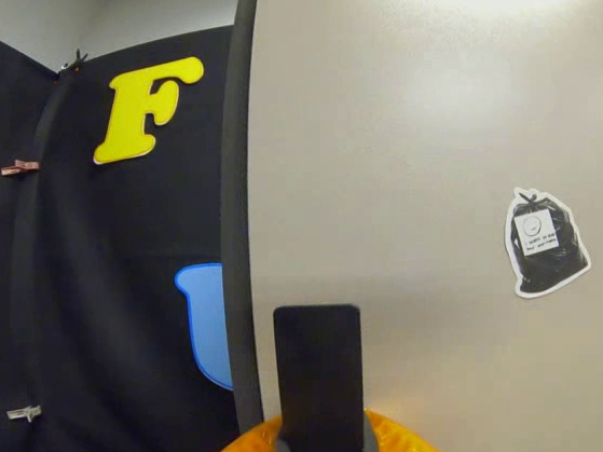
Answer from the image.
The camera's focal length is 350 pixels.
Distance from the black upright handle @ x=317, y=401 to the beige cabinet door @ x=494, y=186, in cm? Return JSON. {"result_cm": 12.2}
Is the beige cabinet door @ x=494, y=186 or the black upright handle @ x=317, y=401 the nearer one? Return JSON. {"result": "black upright handle"}
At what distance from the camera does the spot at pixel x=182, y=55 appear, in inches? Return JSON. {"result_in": 31.1}
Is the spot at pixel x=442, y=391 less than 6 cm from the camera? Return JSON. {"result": false}
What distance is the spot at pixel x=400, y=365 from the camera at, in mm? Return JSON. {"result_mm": 126}
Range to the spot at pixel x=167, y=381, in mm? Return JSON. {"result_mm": 615}
